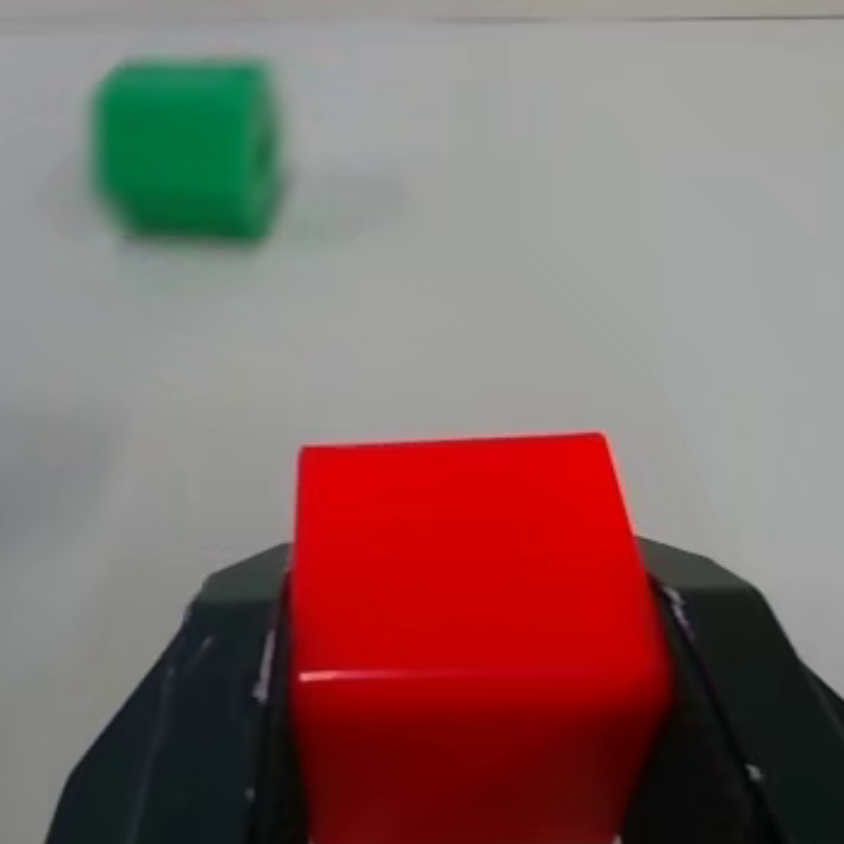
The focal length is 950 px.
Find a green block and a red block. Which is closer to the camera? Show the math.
Green block: at (188, 131), depth ≈ 16.6 cm
Red block: at (482, 674), depth ≈ 7.0 cm
Comparison: 7.0 < 16.6
Closer: red block
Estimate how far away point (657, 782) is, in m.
0.07
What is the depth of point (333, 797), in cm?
8.0
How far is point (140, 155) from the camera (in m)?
0.17
